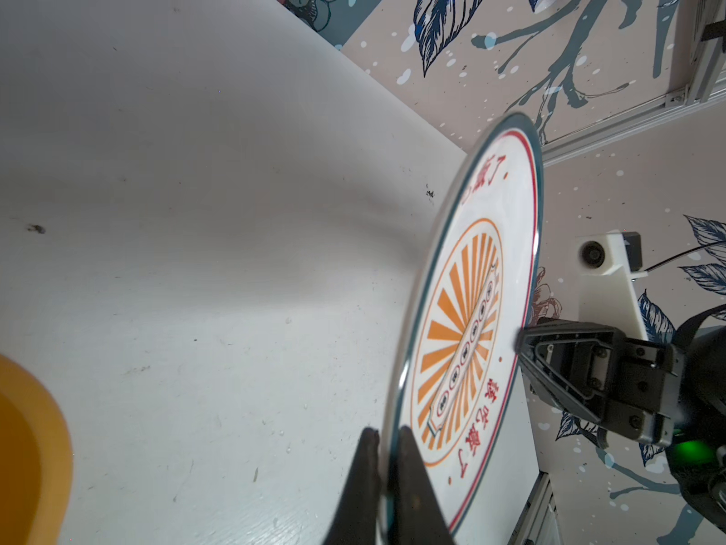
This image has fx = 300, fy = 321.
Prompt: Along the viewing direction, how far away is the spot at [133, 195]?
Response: From the viewpoint of this photo, the spot at [133, 195] is 203 millimetres away.

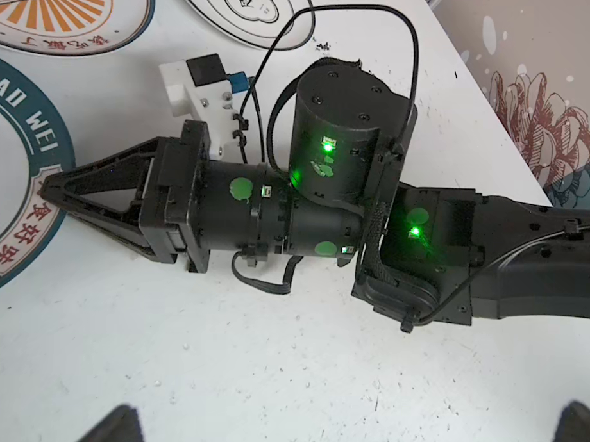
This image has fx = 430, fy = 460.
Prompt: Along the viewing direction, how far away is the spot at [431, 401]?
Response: From the viewpoint of this photo, the spot at [431, 401] is 403 millimetres away.

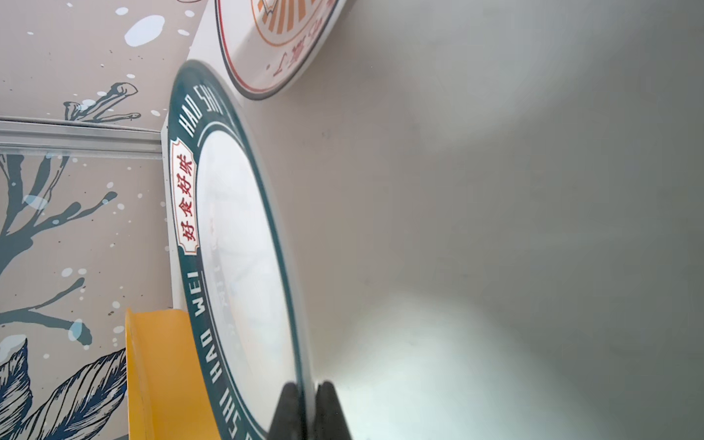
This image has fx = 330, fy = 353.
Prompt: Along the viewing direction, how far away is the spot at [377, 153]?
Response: From the viewpoint of this photo, the spot at [377, 153] is 130 millimetres away.

